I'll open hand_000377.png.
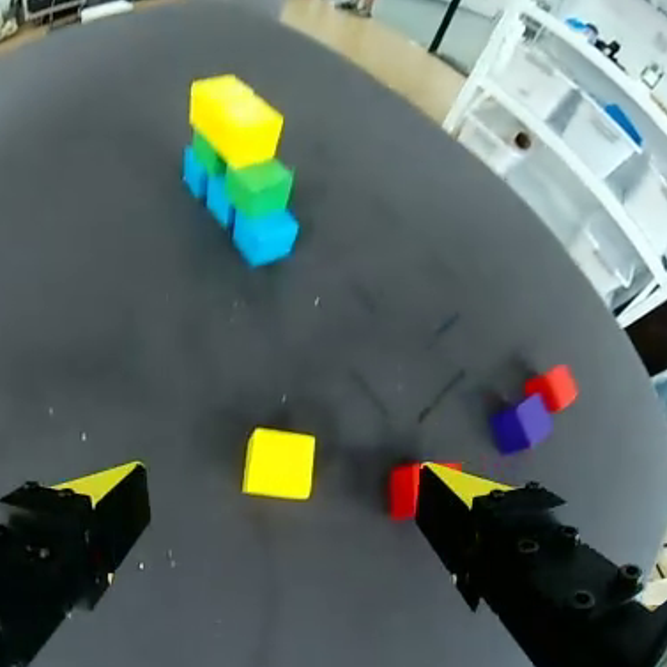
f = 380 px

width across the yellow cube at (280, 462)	3.3 cm.
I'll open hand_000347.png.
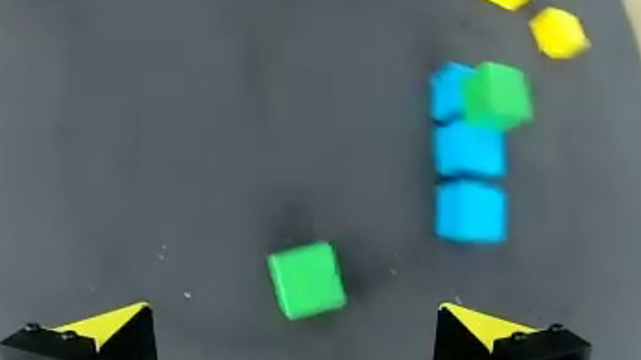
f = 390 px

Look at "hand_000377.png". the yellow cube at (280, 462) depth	16.7 cm.
